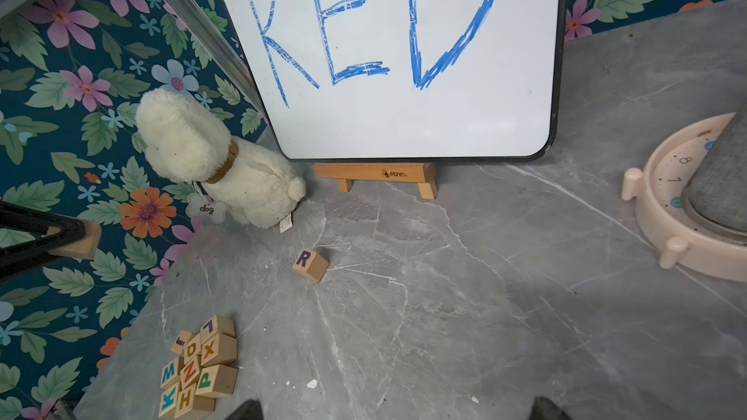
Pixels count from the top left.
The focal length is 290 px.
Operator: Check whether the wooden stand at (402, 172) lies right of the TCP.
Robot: yes
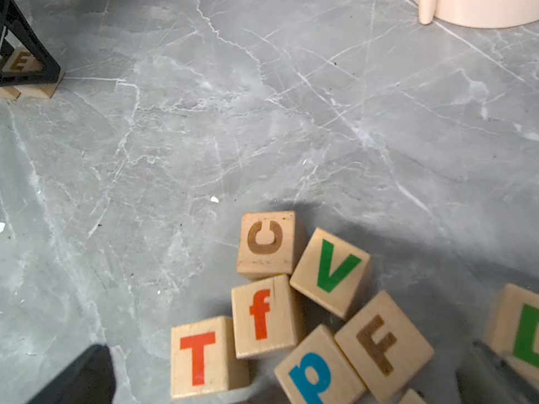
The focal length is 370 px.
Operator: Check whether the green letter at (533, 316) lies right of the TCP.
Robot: yes
